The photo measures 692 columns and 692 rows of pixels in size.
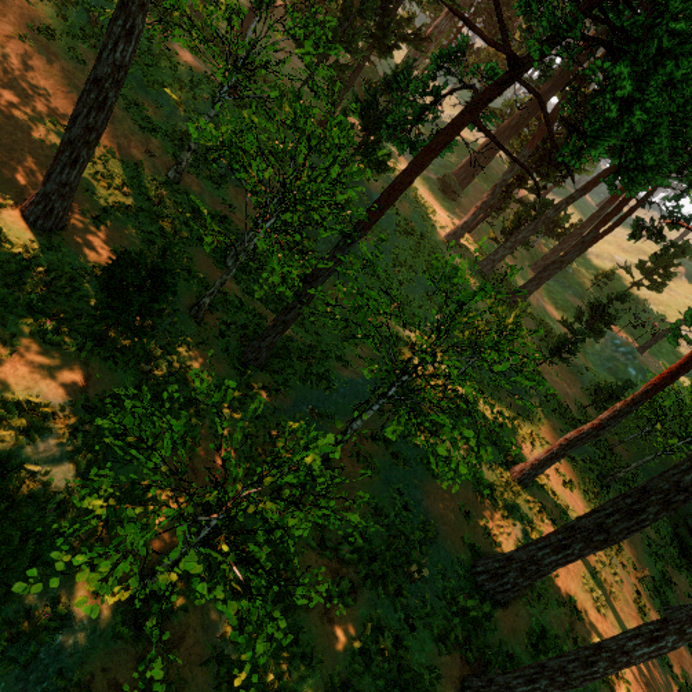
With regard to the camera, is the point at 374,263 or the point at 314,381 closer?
the point at 374,263

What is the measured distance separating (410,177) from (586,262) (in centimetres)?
4925

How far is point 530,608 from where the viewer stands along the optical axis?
13.5 m

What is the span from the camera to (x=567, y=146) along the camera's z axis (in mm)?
9209

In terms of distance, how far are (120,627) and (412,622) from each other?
6.95m

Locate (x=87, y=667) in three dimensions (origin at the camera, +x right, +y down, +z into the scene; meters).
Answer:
(-4.12, 5.13, 7.19)

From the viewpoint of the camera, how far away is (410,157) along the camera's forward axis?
146 feet

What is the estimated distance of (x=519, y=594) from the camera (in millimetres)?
13632

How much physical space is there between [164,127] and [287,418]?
1573 cm

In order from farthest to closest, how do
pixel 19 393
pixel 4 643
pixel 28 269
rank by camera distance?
pixel 28 269, pixel 19 393, pixel 4 643

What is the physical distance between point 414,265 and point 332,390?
541 inches

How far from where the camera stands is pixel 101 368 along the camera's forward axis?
10.9 metres

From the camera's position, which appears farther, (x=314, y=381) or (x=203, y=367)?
(x=314, y=381)

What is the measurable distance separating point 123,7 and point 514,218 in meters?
28.1

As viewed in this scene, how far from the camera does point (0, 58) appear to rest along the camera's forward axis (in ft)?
50.6

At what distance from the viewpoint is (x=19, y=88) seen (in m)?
15.3

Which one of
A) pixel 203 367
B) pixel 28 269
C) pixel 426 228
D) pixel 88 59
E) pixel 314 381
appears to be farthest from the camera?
pixel 426 228

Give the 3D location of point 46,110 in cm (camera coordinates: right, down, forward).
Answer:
(-1070, -841, 1565)

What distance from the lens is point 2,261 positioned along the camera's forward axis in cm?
1093

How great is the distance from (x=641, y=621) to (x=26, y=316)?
74.0ft

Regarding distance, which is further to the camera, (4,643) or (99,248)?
(99,248)

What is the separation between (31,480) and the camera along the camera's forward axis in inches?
331

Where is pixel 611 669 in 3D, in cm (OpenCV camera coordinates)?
(521, 633, 876)
